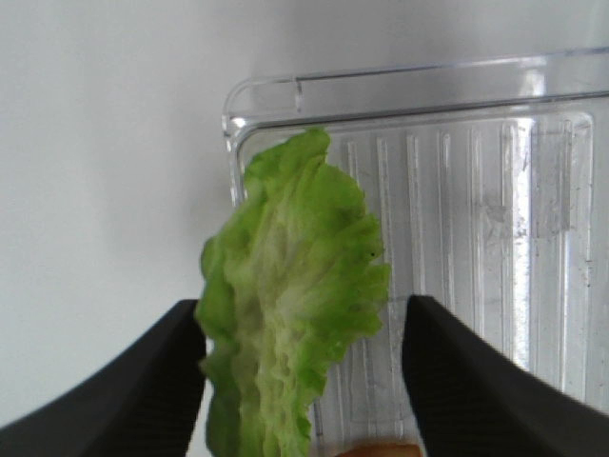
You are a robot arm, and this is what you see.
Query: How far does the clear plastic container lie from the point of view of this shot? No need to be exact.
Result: approximately 0.18 metres
